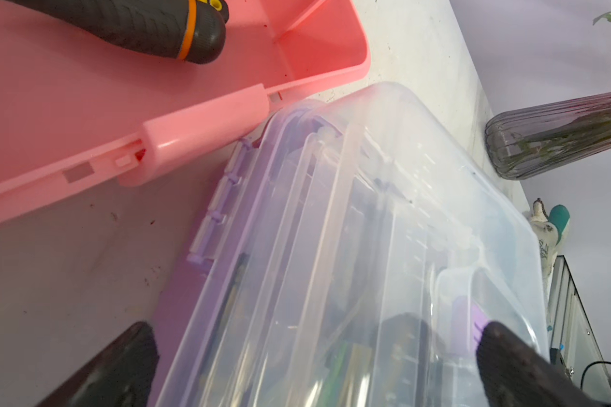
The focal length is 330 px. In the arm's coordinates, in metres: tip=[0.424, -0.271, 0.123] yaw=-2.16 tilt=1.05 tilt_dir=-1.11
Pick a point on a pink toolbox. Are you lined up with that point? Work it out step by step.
Pink toolbox: at (14, 112)
Going straight down, the gripper lands at: (193, 321)
Error right in the image ~ -0.090 m
Error up in the image ~ 0.079 m
Image right, in the arm's axes = (cos(yaw), sin(yaw)) = (cos(-2.16), sin(-2.16)) = (-0.556, -0.831)
Image up, in the arm's axes = (-sin(yaw), cos(yaw)) = (0.831, -0.556)
Move = error right * image right + error up * image up = -0.090 * (-0.556, -0.831) + 0.079 * (0.831, -0.556) = (0.116, 0.031) m
Target = tip + move = (0.424, -0.271) + (0.116, 0.031) = (0.540, -0.240) m
Distance to move = sqrt(0.116**2 + 0.031**2) = 0.120 m
Lined up (within 0.02 m)? 0.120 >= 0.02, so no
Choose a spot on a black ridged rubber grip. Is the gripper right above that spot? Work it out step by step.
Black ridged rubber grip: at (133, 13)
Going straight down, the gripper lands at: (193, 321)
Error right in the image ~ -0.061 m
Error up in the image ~ 0.125 m
Image right, in the arm's axes = (cos(yaw), sin(yaw)) = (cos(-2.16), sin(-2.16)) = (-0.556, -0.831)
Image up, in the arm's axes = (-sin(yaw), cos(yaw)) = (0.831, -0.556)
Move = error right * image right + error up * image up = -0.061 * (-0.556, -0.831) + 0.125 * (0.831, -0.556) = (0.138, -0.019) m
Target = tip + move = (0.424, -0.271) + (0.138, -0.019) = (0.562, -0.290) m
Distance to move = sqrt(0.138**2 + (-0.019)**2) = 0.139 m
Lined up (within 0.02 m)? 0.139 >= 0.02, so no
